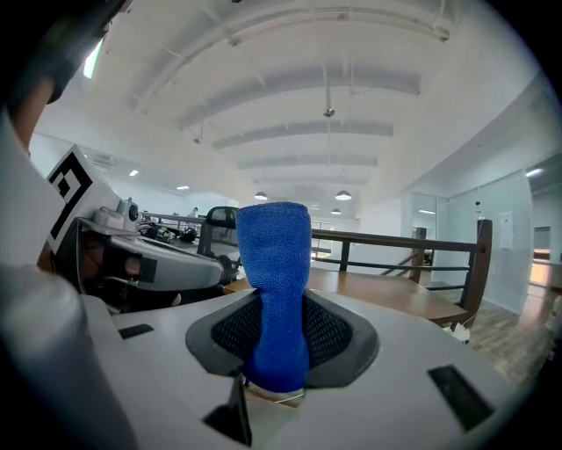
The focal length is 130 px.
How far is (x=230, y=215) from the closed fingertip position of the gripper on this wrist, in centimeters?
104.3

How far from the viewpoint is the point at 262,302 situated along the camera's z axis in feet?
0.32

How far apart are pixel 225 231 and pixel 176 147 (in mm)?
4270

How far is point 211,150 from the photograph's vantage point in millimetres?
3782

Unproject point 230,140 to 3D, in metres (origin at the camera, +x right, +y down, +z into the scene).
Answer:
(-1.654, -2.734, 3.689)

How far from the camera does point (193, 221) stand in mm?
1401

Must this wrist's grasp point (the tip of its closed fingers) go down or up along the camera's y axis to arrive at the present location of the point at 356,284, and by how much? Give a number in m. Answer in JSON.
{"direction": "down", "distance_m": 0.270}

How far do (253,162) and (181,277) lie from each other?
548.4 cm

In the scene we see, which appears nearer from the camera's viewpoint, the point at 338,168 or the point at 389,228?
the point at 389,228

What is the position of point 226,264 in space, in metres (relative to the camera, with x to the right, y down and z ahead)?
(-0.443, 0.307, 0.987)

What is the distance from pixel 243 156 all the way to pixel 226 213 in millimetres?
4341

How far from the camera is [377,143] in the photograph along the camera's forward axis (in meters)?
2.94

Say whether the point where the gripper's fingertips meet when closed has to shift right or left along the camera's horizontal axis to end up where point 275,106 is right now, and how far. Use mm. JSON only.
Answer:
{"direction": "left", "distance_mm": 151}

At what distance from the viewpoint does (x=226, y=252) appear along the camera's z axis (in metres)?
1.02

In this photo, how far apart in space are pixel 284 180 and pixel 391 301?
595.8 cm

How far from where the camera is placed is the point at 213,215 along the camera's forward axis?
3.499ft

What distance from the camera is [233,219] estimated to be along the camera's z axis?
104.8cm

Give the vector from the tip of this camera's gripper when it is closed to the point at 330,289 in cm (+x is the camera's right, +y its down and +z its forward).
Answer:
(23.1, 24.3, 45.3)

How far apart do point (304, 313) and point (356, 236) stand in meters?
0.98

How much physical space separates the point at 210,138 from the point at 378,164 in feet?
18.04

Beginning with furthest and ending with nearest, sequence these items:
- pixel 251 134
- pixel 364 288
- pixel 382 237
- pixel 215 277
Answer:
pixel 251 134 → pixel 382 237 → pixel 364 288 → pixel 215 277

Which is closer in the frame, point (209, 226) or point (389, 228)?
point (209, 226)

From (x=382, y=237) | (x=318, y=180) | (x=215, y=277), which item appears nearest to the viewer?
(x=215, y=277)

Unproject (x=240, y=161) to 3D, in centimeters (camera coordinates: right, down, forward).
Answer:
(-164.2, -251.3, 479.4)

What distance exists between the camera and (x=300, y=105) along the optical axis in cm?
242.3

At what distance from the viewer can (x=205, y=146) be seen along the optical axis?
348.7cm

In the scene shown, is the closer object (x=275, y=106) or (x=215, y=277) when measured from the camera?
(x=215, y=277)
